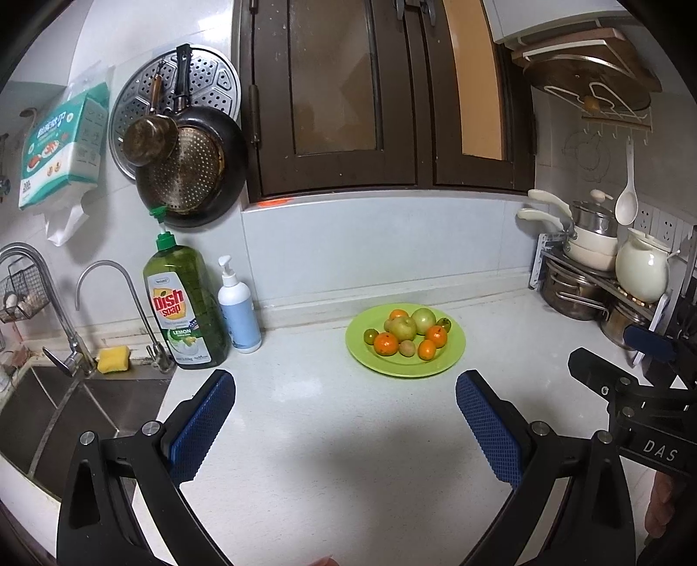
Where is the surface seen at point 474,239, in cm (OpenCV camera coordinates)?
(29.7, -12.9, 55.8)

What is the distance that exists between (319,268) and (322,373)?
207mm

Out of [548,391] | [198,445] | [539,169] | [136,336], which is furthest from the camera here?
[539,169]

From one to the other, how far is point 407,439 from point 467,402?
0.833 ft

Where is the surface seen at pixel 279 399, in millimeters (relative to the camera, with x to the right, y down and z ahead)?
(-101, 157, 377)

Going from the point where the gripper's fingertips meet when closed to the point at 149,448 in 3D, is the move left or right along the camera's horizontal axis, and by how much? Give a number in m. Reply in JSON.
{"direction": "left", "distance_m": 0.057}

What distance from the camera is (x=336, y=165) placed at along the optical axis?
50.1 centimetres

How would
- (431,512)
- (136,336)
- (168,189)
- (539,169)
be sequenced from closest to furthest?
(431,512), (168,189), (136,336), (539,169)

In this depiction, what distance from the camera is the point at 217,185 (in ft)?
1.238

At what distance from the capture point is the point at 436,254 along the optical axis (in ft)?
1.828

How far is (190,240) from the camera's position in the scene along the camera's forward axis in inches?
17.56

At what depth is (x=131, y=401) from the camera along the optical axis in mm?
367

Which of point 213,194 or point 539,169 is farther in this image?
point 539,169

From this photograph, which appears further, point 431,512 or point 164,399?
point 164,399

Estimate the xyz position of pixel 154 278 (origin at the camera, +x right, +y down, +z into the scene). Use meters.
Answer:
(-0.299, -0.026, 0.340)

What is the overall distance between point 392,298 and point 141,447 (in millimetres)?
543

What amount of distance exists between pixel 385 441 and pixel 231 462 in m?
0.202

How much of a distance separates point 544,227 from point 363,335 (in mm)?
590

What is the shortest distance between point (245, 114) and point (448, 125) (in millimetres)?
437

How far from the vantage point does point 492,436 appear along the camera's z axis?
0.235ft

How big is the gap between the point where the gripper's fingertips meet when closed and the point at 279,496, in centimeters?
23.1

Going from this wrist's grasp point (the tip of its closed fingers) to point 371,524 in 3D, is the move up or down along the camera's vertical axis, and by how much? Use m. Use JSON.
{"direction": "down", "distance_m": 0.204}

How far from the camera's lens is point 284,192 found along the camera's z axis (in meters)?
0.508

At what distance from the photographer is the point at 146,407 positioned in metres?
0.358

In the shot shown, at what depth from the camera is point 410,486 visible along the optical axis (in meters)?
0.241

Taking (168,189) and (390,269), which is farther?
(390,269)

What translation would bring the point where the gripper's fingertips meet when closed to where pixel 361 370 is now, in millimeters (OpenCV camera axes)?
(26, 87, 296)
